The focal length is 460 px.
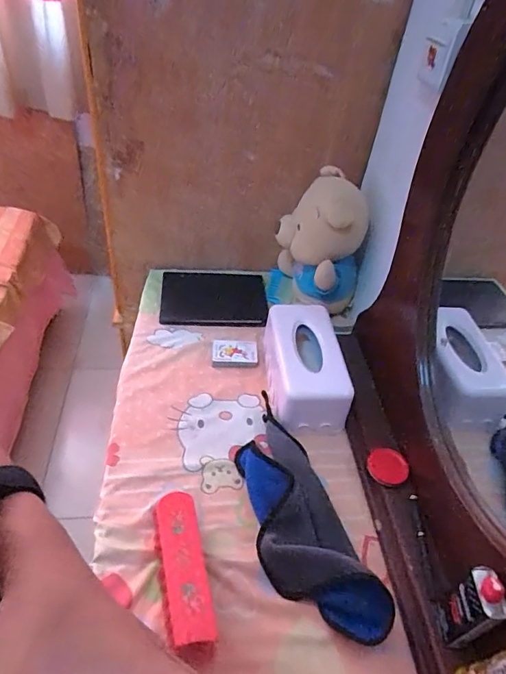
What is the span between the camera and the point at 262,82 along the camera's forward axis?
821 millimetres

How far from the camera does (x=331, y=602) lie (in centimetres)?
59.0

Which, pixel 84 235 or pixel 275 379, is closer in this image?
pixel 275 379

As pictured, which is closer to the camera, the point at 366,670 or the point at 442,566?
the point at 366,670

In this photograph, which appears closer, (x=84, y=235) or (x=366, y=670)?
(x=366, y=670)

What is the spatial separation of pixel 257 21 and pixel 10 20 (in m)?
1.19

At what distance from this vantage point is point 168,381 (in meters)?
0.86

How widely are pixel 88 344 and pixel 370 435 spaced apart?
1.68m

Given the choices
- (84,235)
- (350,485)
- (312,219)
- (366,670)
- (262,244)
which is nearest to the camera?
(366,670)

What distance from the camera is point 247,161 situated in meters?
0.95

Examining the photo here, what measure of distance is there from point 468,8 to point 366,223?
1.203 ft

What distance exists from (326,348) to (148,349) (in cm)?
35.3

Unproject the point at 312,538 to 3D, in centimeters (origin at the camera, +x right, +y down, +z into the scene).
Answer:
(8.2, 27.5, 62.8)

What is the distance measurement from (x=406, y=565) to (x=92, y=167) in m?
1.76

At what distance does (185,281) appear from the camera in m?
1.09

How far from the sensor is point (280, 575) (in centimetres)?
61.2

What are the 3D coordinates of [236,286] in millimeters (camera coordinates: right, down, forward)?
(-40, -120, 1095)

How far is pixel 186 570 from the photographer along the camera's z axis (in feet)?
1.77

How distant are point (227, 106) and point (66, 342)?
159.1 centimetres

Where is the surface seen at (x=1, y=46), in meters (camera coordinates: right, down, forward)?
(-0.815, -0.941, 1.489)

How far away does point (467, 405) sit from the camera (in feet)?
2.60

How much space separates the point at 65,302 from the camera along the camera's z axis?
2.10 m

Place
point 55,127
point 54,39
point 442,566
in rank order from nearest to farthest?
point 442,566 < point 54,39 < point 55,127
